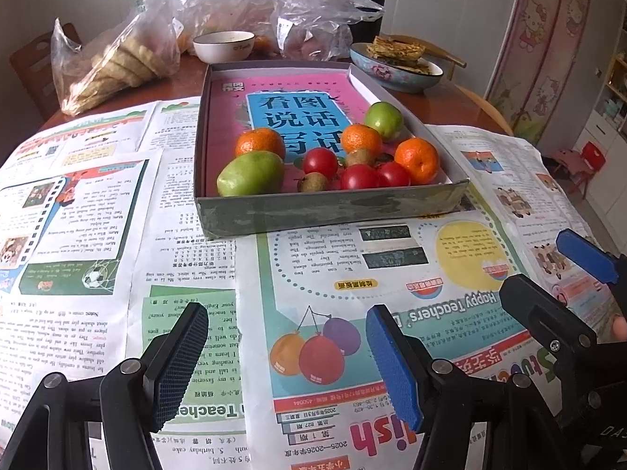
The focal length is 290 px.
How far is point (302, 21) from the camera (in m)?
0.407
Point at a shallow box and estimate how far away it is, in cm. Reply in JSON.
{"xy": [242, 94], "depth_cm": 35.1}
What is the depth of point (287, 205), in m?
0.191
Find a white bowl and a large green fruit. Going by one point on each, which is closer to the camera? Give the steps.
White bowl: at (218, 48), depth ~ 40.3 cm
Large green fruit: at (254, 173), depth ~ 18.7 cm
Comparison: 18.7 < 40.3
Closer to the camera: large green fruit
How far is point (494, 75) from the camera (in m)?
1.193
